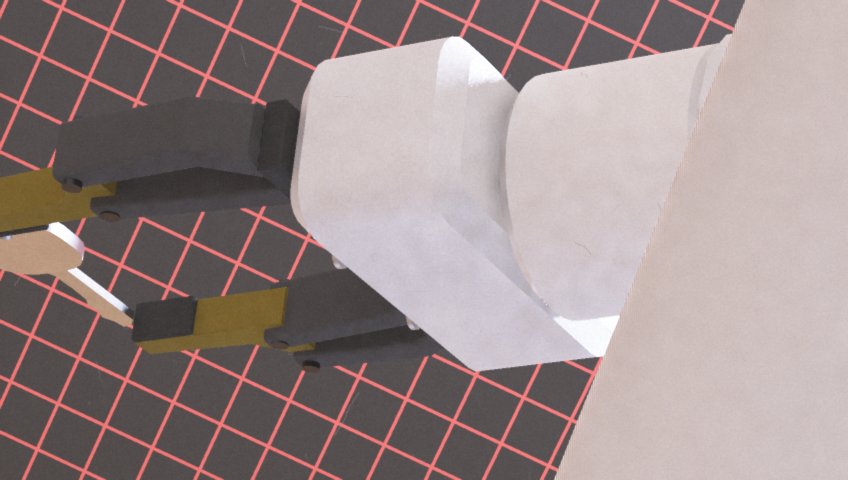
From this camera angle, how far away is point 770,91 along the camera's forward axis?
13.97 inches

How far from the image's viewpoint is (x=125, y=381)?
2.978 m

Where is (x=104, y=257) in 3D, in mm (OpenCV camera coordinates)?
(-339, 19, 2956)

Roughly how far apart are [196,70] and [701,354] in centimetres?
258.6

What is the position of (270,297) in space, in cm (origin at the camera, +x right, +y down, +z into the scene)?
(-3.8, 1.4, 68.4)

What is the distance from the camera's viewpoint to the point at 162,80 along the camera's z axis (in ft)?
9.579

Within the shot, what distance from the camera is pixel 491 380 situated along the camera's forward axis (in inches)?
116.34

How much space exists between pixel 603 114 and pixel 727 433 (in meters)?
0.241

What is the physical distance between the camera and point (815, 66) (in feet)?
1.149

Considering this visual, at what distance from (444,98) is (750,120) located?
23.1 centimetres

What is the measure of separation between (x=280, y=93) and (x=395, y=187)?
234.4 cm

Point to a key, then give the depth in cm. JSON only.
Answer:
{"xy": [60, 262], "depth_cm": 66.8}

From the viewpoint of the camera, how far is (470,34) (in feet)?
9.492

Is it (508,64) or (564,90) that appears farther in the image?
(508,64)

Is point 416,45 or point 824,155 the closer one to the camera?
point 824,155

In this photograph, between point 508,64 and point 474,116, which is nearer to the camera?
point 474,116

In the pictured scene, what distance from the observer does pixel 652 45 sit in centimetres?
288.4

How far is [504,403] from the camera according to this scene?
116.48 inches
